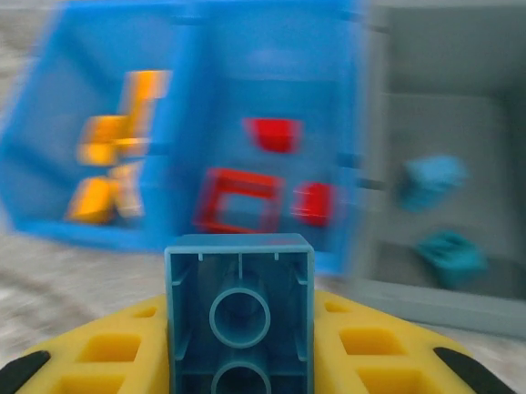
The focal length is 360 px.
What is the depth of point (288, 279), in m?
0.084
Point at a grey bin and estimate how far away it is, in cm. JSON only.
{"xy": [448, 89], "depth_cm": 36.1}
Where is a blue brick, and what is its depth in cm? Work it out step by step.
Position in the image: (239, 289)
Opposite edges: (168, 313), (313, 313)
Apparent span = 313 - 168 = 145 px
Actual span ≈ 3.0 cm
Depth = focal length · actual span / apparent span = 360 · 3.0 / 145 = 7.4 cm
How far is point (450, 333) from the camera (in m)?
0.256
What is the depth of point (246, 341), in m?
0.077
